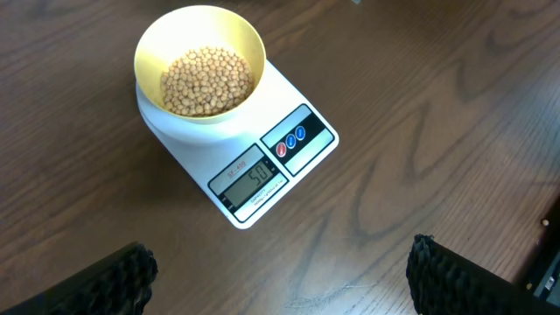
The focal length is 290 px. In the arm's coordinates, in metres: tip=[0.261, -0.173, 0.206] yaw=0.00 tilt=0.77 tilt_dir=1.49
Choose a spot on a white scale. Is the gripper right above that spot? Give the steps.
White scale: at (248, 156)
Spot straight below the gripper: (265, 252)
Offset right in the image ~ -0.022 m
Offset up in the image ~ 0.098 m
Image right, in the arm's axes = (cos(yaw), sin(yaw)) = (cos(0.00), sin(0.00)) = (1.000, 0.000)
Image up, in the arm's axes = (-sin(yaw), cos(yaw)) = (0.000, 1.000)
Move = offset right * image right + offset up * image up = -0.022 * (1.000, 0.000) + 0.098 * (0.000, 1.000) = (-0.022, 0.098) m
Target = tip + move = (0.261, -0.173) + (-0.022, 0.098) = (0.239, -0.075) m
Length of the move = sqrt((-0.022)**2 + 0.098**2) = 0.100 m
Lined up (within 0.02 m)? 0.100 >= 0.02, so no
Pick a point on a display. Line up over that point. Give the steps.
Display: at (257, 176)
Spot straight below the gripper: (265, 252)
Offset right in the image ~ -0.011 m
Offset up in the image ~ 0.077 m
Image right, in the arm's axes = (cos(yaw), sin(yaw)) = (cos(0.00), sin(0.00)) = (1.000, 0.000)
Image up, in the arm's axes = (-sin(yaw), cos(yaw)) = (0.000, 1.000)
Move = offset right * image right + offset up * image up = -0.011 * (1.000, 0.000) + 0.077 * (0.000, 1.000) = (-0.011, 0.077) m
Target = tip + move = (0.261, -0.173) + (-0.011, 0.077) = (0.250, -0.096) m
Length of the move = sqrt((-0.011)**2 + 0.077**2) = 0.078 m
Lined up to begin with (within 0.02 m)? 0.078 >= 0.02, so no
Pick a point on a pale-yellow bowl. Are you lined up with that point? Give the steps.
Pale-yellow bowl: at (197, 26)
Spot straight below the gripper: (265, 252)
Offset right in the image ~ -0.077 m
Offset up in the image ~ 0.219 m
Image right, in the arm's axes = (cos(yaw), sin(yaw)) = (cos(0.00), sin(0.00)) = (1.000, 0.000)
Image up, in the arm's axes = (-sin(yaw), cos(yaw)) = (0.000, 1.000)
Move = offset right * image right + offset up * image up = -0.077 * (1.000, 0.000) + 0.219 * (0.000, 1.000) = (-0.077, 0.219) m
Target = tip + move = (0.261, -0.173) + (-0.077, 0.219) = (0.184, 0.046) m
Length of the move = sqrt((-0.077)**2 + 0.219**2) = 0.232 m
Lined up (within 0.02 m)? 0.232 >= 0.02, so no
